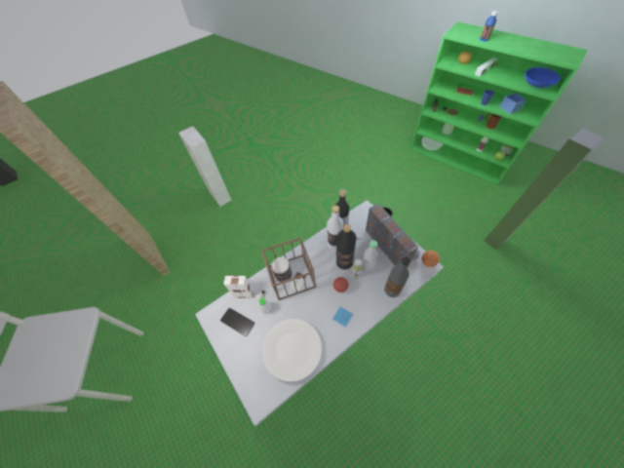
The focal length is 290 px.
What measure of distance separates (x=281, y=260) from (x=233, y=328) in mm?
367

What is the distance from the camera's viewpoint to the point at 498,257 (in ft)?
6.85

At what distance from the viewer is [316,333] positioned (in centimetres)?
125.5

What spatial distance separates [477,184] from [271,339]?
2179mm

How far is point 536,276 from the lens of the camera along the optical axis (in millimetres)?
1997

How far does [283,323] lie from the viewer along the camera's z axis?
1.29 m

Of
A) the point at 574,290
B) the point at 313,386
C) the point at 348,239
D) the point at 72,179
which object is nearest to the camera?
the point at 348,239

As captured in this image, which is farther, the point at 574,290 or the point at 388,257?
the point at 574,290

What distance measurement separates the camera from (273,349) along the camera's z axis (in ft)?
4.08

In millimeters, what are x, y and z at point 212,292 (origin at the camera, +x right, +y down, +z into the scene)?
(-712, 413, 2065)

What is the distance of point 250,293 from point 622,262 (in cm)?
254.1

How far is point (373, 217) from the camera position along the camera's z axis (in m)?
1.40

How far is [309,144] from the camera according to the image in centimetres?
286.4

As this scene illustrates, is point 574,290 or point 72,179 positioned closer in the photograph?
point 72,179

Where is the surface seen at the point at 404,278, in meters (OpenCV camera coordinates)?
(0.376, 0.181, 1.183)

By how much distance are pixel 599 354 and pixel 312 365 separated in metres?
1.78

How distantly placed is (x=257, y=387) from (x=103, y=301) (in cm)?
155.8

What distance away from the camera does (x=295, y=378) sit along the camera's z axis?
45.84 inches

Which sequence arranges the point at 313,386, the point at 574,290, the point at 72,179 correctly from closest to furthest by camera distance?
the point at 72,179 < the point at 313,386 < the point at 574,290

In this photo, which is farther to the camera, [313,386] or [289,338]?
[313,386]

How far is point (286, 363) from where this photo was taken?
1214 mm

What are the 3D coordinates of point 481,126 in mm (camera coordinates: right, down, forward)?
(1332, -848, 2282)

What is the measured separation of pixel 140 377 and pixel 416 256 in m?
1.78
